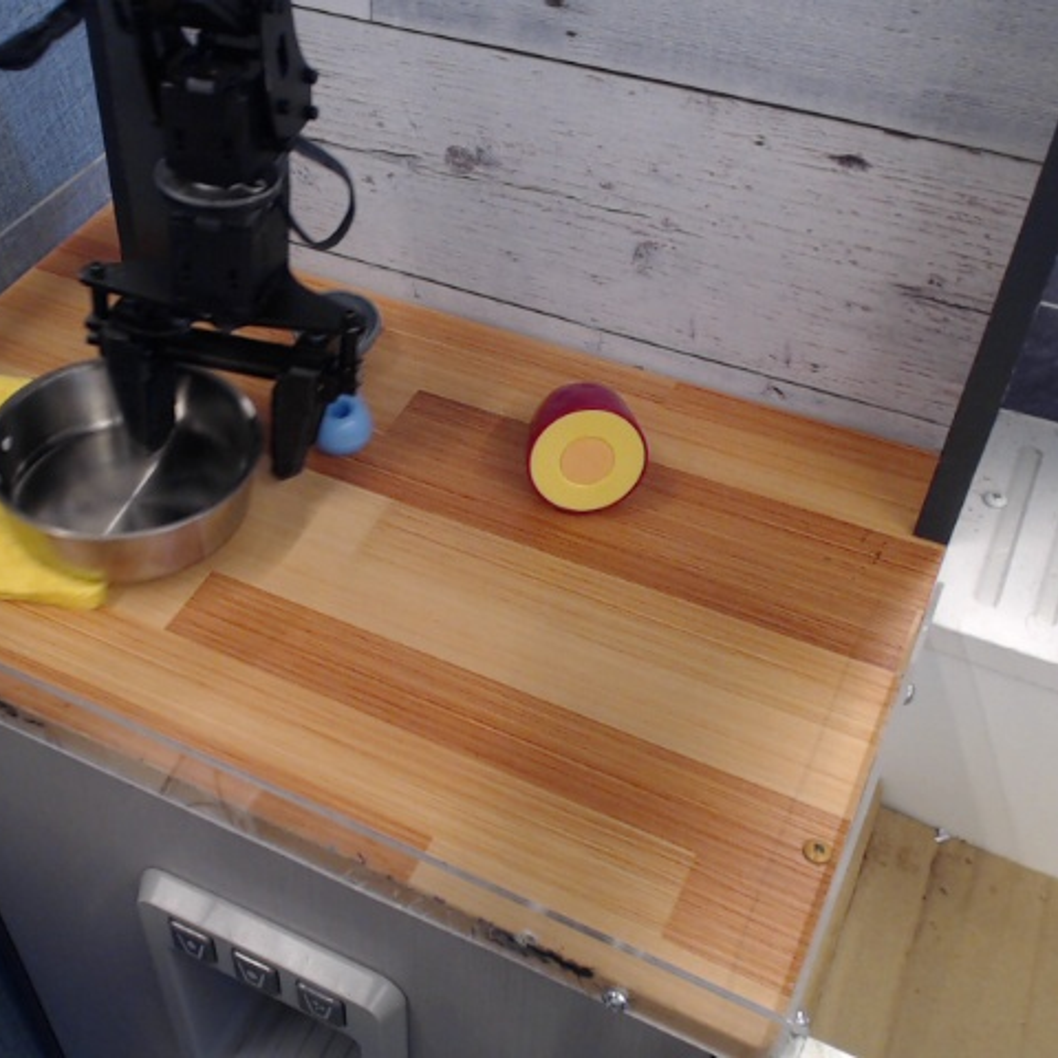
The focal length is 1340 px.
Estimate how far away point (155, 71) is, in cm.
41.5
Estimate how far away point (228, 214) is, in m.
0.422
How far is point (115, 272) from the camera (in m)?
0.470
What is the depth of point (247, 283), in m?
0.446
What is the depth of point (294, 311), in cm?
45.8
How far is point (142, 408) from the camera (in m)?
0.487
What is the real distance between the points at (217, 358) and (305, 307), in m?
0.039
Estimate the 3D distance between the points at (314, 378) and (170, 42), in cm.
11.6
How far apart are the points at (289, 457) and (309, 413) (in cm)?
2.3
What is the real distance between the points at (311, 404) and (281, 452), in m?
0.027
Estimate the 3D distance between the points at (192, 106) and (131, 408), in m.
0.121
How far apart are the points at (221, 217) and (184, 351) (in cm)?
6.2
